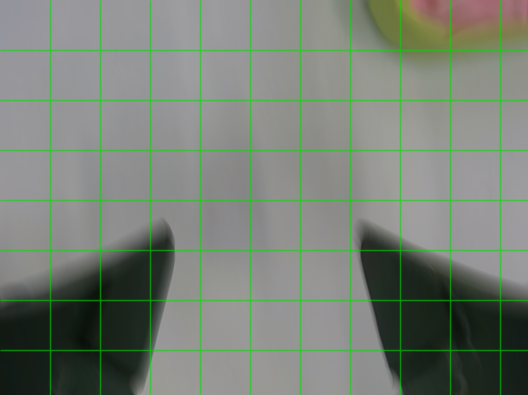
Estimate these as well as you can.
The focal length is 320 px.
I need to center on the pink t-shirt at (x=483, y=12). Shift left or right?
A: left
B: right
B
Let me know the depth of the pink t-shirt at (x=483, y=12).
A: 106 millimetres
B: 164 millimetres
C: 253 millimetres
C
